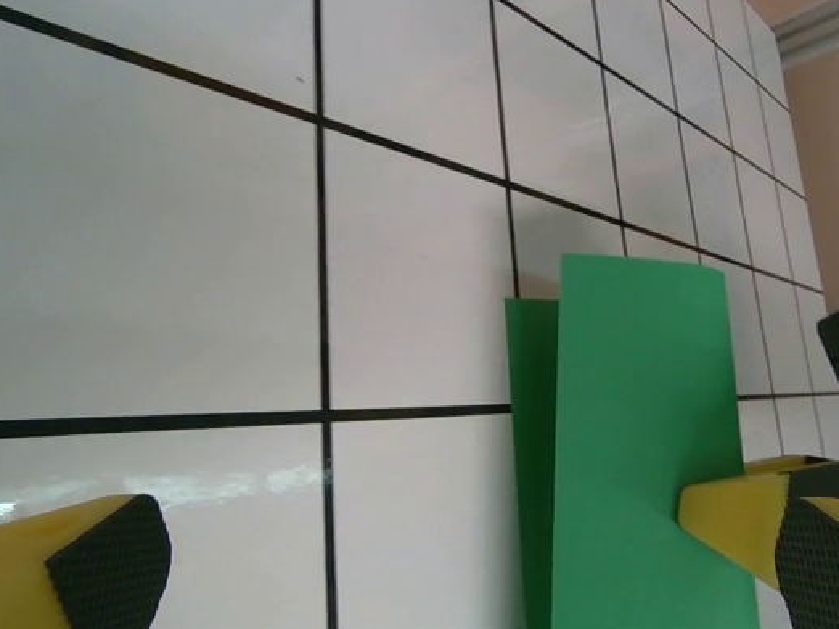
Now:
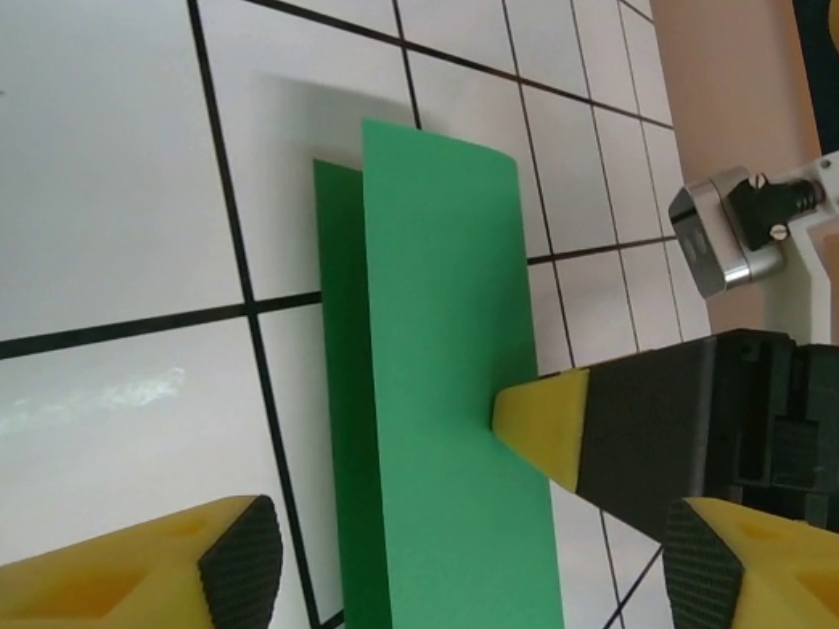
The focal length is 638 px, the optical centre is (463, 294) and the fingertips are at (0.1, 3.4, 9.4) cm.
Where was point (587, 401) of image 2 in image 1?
[787, 501]
